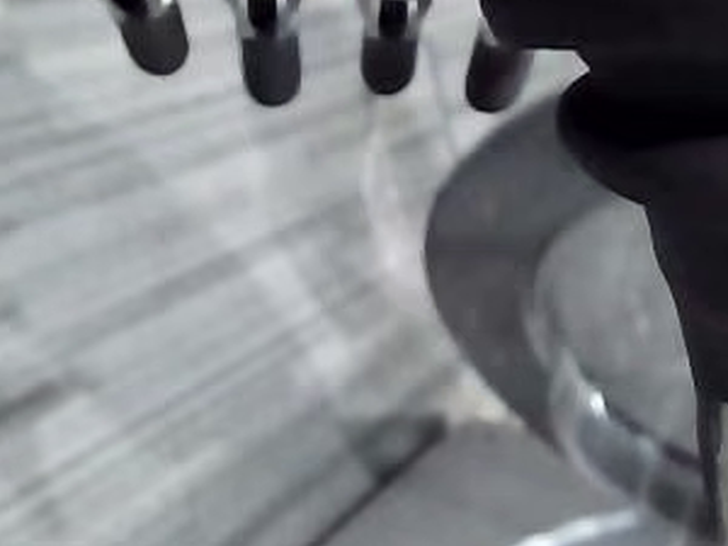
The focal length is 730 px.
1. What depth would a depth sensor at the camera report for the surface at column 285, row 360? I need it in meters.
0.763 meters
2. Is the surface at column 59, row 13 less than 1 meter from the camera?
yes
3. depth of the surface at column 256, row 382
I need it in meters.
0.738 meters
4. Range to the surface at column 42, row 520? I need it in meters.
0.594 meters
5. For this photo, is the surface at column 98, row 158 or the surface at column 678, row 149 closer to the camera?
the surface at column 678, row 149
